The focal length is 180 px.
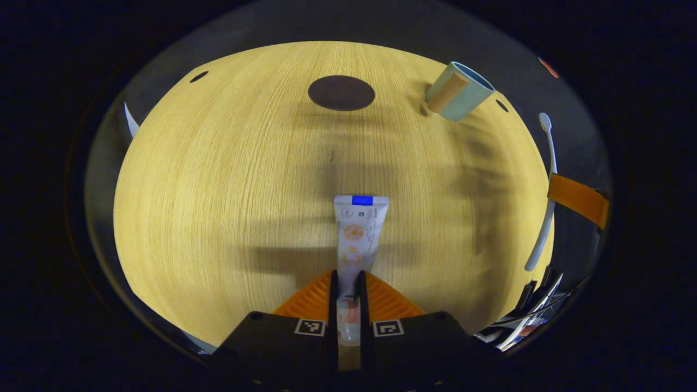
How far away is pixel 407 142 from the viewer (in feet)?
0.609

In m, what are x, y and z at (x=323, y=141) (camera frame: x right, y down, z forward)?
(-0.027, -0.067, 0.172)

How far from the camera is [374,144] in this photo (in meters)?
0.179

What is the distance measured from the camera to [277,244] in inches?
5.67

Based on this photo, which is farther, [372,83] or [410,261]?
[372,83]

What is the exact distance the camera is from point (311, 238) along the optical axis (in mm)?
150

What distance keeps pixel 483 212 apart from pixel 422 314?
18.9 cm

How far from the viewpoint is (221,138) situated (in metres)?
0.158

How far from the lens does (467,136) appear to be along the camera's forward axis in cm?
20.8

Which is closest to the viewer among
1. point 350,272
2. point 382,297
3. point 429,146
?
point 382,297

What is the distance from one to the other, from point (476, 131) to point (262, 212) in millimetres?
344

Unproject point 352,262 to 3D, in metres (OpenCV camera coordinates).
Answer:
(0.003, 0.059, 0.130)

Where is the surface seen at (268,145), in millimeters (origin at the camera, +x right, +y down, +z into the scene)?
(-86, -65, 163)

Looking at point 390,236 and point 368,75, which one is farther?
point 368,75

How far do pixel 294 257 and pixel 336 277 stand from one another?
0.045m

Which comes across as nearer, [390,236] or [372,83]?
[390,236]

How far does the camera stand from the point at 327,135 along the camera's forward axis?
174 mm

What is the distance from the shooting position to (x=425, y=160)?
183 mm

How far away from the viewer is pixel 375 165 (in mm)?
173

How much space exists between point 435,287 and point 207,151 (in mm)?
327

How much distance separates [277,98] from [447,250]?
29.8cm

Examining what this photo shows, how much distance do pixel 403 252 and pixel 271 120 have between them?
221 millimetres

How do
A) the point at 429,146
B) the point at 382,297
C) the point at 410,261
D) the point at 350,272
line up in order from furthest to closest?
the point at 429,146 > the point at 410,261 > the point at 350,272 > the point at 382,297
